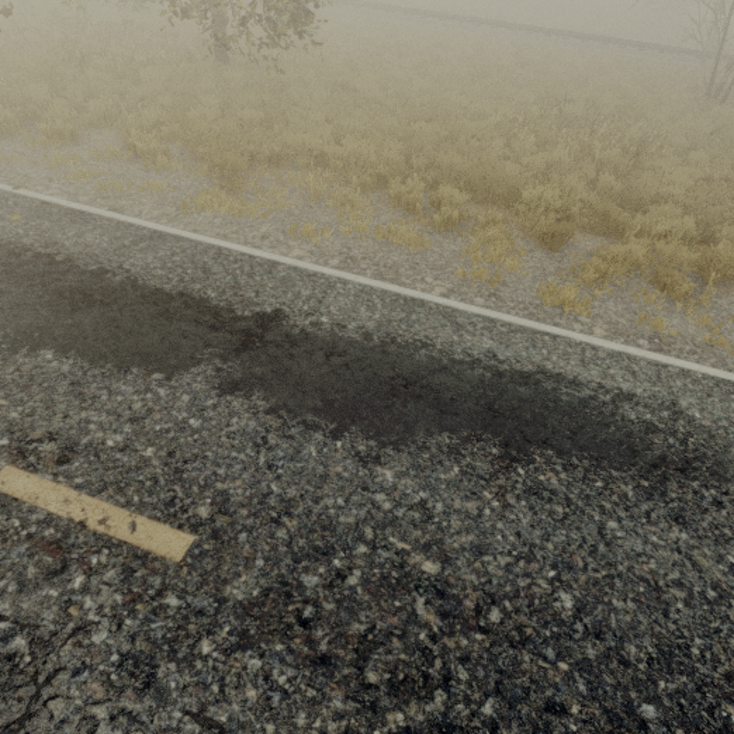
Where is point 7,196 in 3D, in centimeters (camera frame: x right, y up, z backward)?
(-499, 239, -637)

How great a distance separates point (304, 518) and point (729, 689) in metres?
2.69

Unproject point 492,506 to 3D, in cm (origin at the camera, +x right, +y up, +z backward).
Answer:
(93, -102, -331)

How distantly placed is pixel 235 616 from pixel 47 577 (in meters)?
1.15

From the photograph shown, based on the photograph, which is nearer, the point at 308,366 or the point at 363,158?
the point at 308,366

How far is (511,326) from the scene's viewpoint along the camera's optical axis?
508 cm

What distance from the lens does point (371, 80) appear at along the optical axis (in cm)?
1200

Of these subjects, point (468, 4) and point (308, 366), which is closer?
point (308, 366)

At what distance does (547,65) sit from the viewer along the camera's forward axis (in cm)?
1842

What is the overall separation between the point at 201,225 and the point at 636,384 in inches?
233

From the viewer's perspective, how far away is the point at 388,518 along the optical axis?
318cm

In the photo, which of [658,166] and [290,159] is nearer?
[290,159]

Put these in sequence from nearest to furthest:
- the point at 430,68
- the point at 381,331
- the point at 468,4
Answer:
the point at 381,331 → the point at 430,68 → the point at 468,4

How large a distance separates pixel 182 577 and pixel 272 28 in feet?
34.8

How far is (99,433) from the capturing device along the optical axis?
352cm

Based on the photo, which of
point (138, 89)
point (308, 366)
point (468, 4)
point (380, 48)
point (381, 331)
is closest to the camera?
point (308, 366)

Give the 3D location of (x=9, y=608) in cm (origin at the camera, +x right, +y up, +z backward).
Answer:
(-201, -135, -264)

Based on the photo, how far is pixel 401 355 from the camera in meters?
4.50

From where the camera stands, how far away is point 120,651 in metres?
2.53

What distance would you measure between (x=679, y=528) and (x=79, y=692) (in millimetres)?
3914

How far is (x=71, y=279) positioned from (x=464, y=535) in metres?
4.80

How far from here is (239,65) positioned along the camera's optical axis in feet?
44.6

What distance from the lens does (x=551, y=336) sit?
16.4ft
